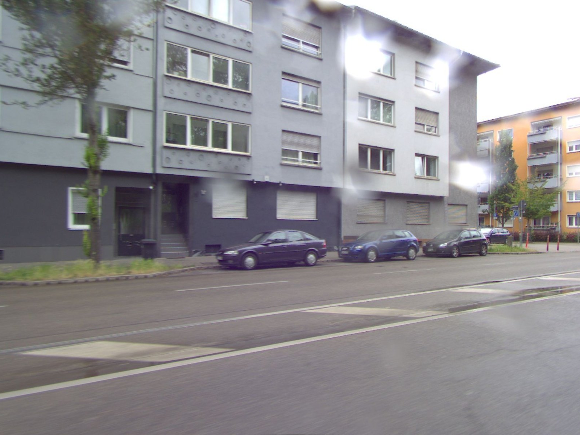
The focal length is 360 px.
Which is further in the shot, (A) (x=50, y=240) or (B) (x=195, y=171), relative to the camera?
(B) (x=195, y=171)

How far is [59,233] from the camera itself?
13650 mm

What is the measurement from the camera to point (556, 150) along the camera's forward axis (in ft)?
138

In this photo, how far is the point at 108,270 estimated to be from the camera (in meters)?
10.6

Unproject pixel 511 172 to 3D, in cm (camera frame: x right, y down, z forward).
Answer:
(2730, -537, 4356)

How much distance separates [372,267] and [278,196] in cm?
820

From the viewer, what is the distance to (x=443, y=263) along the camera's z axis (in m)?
12.9

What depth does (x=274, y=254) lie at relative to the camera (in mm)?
13267

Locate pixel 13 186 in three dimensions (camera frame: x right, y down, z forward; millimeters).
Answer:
(-9871, -1061, 12937)

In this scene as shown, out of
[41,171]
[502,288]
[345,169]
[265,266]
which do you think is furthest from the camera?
[345,169]

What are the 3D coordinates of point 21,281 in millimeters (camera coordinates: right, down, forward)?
(-6825, 1573, 9186)

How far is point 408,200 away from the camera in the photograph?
2377cm

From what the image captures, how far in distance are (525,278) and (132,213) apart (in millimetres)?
18236

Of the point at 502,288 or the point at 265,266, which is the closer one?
the point at 502,288

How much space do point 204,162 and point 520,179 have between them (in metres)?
34.4

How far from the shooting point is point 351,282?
8.54 meters

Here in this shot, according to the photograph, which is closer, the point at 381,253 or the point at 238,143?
the point at 381,253

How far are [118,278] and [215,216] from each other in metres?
7.19

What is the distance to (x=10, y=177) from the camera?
12882 mm

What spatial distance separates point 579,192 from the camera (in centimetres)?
4047

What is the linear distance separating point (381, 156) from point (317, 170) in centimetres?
781

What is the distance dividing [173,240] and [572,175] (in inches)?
1789

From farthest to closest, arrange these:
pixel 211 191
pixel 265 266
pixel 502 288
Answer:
pixel 211 191 → pixel 265 266 → pixel 502 288
